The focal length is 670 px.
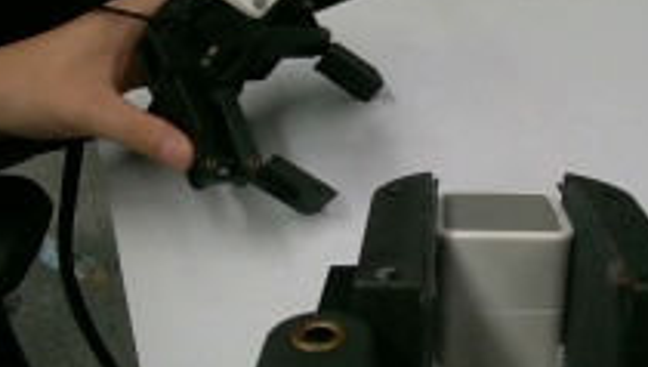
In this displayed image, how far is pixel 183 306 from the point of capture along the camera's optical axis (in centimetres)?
35.5

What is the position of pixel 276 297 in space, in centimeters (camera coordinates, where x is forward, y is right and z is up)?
(34.3, -2.3, -5.7)

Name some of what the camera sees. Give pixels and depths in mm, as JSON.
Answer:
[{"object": "white square plastic tube", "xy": [504, 319], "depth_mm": 98}]

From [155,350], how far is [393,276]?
0.285m

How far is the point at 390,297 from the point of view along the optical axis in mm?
75

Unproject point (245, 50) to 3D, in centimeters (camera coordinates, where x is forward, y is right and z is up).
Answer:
(36.5, -4.0, 7.0)

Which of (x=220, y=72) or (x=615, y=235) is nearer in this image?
(x=615, y=235)

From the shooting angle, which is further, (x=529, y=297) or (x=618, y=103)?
(x=618, y=103)

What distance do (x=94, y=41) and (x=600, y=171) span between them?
0.271 m

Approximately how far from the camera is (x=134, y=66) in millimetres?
373

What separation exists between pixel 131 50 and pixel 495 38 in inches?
8.95

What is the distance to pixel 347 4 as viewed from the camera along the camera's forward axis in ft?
1.686

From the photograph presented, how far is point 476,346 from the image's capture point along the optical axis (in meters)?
0.099

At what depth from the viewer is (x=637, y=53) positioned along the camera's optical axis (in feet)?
1.288

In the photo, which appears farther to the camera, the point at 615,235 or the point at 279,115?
the point at 279,115

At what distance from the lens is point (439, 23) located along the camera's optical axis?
1.535 ft

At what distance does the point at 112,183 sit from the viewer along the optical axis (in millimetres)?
437

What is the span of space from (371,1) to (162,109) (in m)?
0.215
